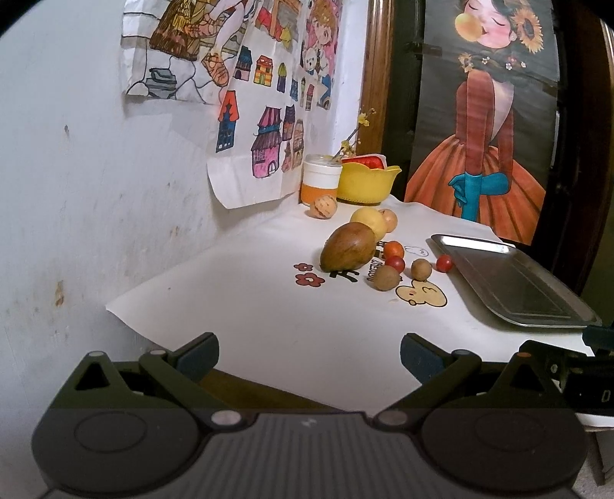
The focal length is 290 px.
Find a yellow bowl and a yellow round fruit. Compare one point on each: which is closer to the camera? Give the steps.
Yellow bowl: at (361, 184), depth ≈ 63.1 cm
Yellow round fruit: at (367, 215), depth ≈ 40.5 cm
Depths: 40.5 < 63.1
Closer: yellow round fruit
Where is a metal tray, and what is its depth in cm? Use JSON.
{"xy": [512, 285], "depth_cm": 33.9}
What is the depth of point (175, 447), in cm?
4.4
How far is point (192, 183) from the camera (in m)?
0.287
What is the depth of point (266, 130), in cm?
38.7
